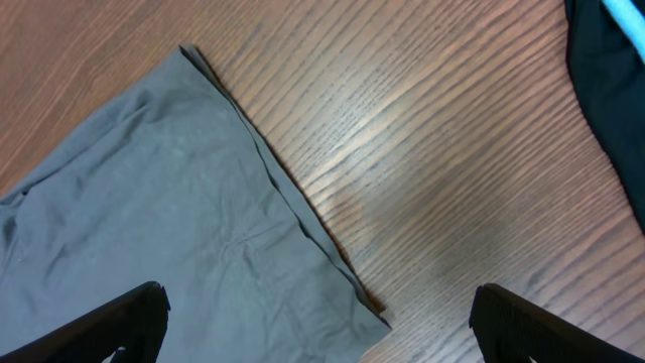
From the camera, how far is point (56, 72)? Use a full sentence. In this image, the depth of point (56, 72) is roughly 12.4 inches.
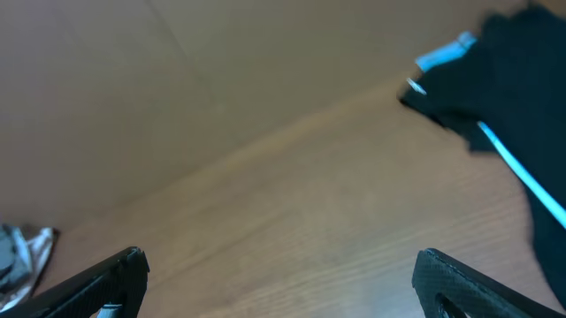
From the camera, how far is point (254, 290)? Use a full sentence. In this image, the depth of point (254, 290) is roughly 15.1 inches.
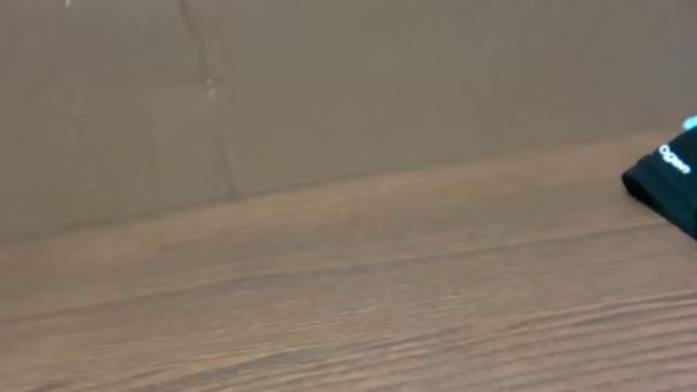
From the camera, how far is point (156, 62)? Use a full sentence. In this image, the depth of point (156, 62) is roughly 22.6 inches.
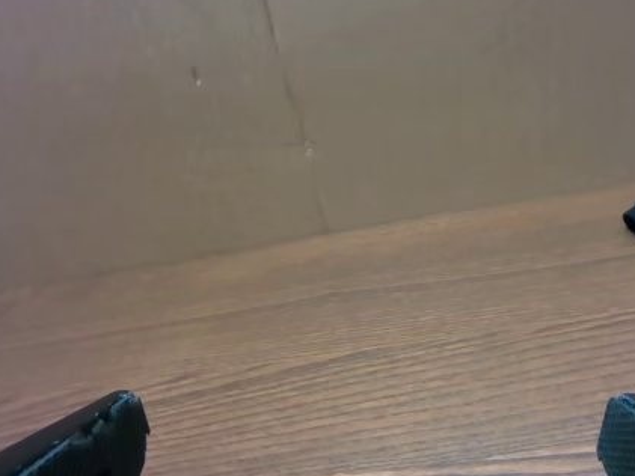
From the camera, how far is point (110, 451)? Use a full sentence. In this image, the depth of point (110, 451) is roughly 3.5 inches.
